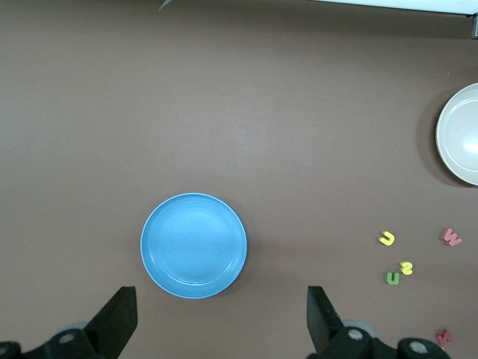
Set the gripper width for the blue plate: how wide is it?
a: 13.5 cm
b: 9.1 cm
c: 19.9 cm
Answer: c
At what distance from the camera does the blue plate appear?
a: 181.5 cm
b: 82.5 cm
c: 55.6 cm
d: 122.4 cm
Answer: c
